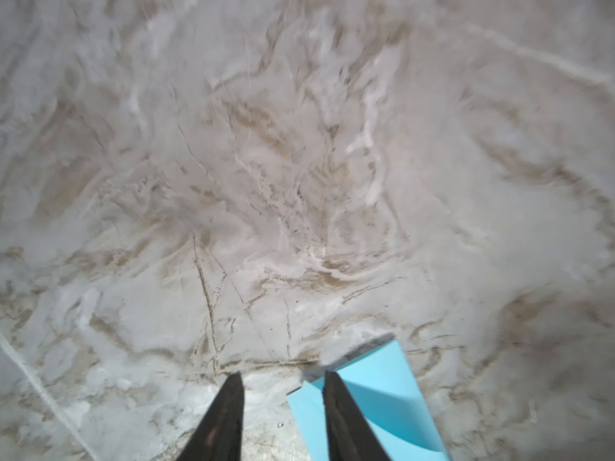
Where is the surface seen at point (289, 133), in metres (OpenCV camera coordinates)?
(-0.017, -0.078, 0.228)

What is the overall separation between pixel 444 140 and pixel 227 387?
0.252 m

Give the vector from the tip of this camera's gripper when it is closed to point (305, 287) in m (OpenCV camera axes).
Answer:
(0.007, -0.011, 0.120)

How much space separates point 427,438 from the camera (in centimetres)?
20.6

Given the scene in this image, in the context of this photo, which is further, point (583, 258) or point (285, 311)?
point (583, 258)

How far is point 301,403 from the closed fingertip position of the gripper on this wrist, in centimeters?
12.9

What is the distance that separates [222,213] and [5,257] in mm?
174

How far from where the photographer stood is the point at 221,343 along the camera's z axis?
19.6cm

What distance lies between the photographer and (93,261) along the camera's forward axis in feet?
0.627

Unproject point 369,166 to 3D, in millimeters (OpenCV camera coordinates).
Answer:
(52, -51, 233)

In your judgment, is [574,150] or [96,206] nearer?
[96,206]

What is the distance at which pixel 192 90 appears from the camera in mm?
222

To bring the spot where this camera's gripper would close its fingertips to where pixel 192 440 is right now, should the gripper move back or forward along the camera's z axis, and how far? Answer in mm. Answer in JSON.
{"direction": "back", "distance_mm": 30}

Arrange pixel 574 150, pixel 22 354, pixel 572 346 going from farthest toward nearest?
pixel 574 150
pixel 572 346
pixel 22 354

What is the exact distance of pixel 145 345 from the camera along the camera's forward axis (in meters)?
0.188

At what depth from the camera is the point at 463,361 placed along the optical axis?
22.1 cm

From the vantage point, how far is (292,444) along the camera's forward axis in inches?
7.61

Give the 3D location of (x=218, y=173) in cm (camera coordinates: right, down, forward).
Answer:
(-7.6, -4.4, 21.4)

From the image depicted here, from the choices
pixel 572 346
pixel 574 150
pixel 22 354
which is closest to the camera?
pixel 22 354

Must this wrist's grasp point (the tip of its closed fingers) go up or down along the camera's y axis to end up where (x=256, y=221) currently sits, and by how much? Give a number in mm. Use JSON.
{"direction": "up", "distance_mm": 61}

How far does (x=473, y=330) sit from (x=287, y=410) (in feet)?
0.540

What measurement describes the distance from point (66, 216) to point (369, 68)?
28.5cm

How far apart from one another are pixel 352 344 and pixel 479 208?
0.157 metres

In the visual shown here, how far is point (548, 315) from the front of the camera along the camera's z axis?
237 millimetres

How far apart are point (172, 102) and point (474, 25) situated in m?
0.286

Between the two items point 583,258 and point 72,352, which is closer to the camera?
point 72,352

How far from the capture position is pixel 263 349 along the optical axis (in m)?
0.200
